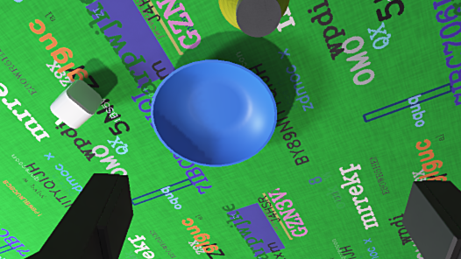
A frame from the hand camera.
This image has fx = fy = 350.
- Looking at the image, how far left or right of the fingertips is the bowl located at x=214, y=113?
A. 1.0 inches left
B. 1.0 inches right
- A
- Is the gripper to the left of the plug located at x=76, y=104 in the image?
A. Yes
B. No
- B
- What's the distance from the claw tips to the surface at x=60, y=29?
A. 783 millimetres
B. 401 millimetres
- B
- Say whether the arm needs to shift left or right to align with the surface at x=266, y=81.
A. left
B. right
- B
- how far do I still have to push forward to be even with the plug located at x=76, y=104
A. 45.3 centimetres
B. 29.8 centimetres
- B
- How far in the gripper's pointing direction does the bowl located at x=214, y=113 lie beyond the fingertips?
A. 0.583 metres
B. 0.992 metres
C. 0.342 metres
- C
